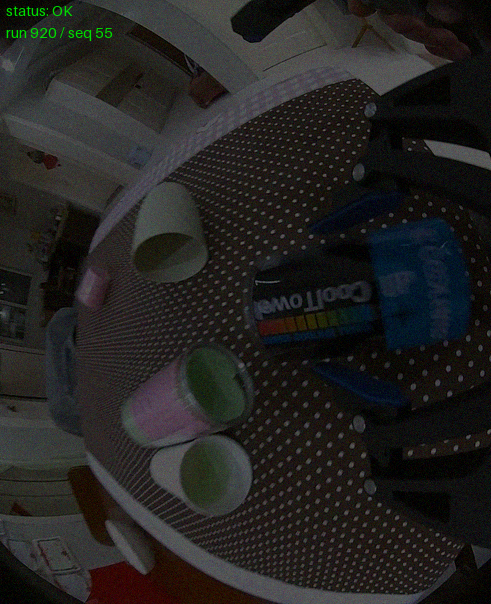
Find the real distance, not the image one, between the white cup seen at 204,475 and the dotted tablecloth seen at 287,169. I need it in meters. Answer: 0.296
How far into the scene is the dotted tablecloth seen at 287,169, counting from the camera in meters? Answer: 0.204
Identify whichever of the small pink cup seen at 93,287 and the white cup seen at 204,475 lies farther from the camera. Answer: small pink cup
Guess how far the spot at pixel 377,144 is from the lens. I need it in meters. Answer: 0.063
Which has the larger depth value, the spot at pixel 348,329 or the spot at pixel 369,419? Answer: spot at pixel 348,329
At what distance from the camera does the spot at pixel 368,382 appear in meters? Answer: 0.081
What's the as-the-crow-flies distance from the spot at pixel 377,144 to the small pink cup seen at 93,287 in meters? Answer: 0.476
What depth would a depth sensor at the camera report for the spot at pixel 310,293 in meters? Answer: 0.100
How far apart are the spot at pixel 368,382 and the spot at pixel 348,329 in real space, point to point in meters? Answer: 0.025
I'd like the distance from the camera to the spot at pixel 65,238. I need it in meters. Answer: 2.629
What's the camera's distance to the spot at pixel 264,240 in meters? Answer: 0.205
